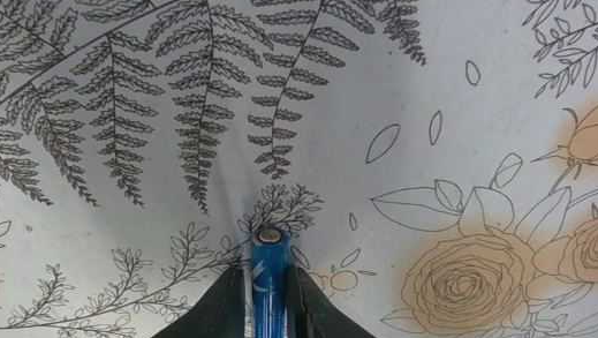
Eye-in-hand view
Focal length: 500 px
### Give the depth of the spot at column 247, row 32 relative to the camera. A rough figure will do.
11 cm

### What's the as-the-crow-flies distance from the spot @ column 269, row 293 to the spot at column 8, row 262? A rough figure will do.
8 cm

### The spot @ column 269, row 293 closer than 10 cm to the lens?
nope

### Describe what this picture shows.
A dark gripper holds a slim blue object with a shiny round end over a pale surface printed with line drawings of ferns, leaves and orange-tinted flowers.

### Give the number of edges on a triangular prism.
Nine edges

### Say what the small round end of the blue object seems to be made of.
It seems to be made of metal.

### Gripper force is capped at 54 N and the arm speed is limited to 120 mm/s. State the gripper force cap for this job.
54 N

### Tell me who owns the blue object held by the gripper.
The photo doesn't show who owns it, so I can't tell.

